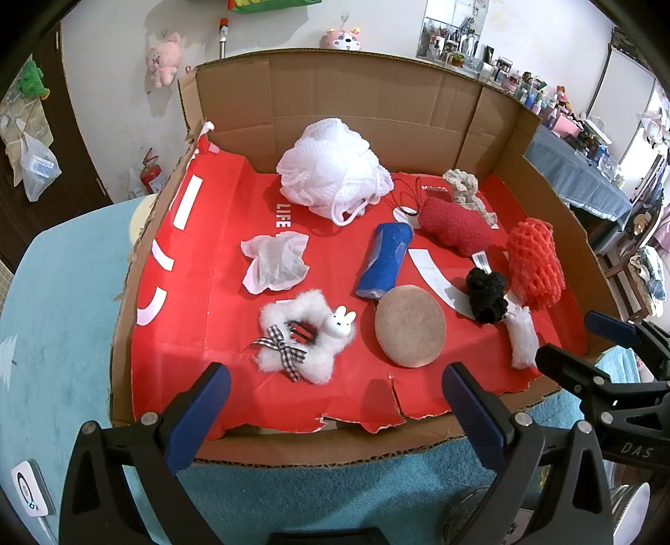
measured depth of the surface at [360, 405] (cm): 13.9
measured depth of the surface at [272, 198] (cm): 23.3
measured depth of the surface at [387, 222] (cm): 20.8
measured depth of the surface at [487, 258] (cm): 21.9
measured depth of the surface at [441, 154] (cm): 25.1
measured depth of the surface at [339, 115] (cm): 20.7
